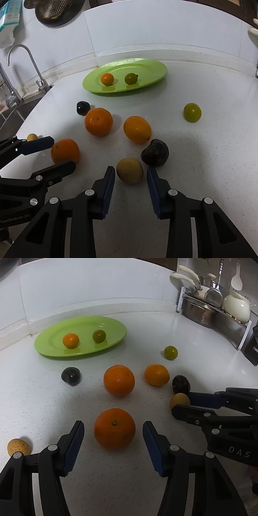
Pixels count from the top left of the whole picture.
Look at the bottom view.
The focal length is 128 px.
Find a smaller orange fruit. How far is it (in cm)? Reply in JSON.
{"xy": [156, 374], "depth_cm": 16.5}
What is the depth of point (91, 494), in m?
0.092
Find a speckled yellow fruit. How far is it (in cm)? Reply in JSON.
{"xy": [18, 447], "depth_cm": 9.7}
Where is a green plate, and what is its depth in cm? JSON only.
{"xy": [114, 326], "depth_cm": 29.1}
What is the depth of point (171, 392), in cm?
17.7
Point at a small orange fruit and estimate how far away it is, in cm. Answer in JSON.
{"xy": [71, 340], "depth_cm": 22.1}
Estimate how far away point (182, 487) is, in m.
0.041
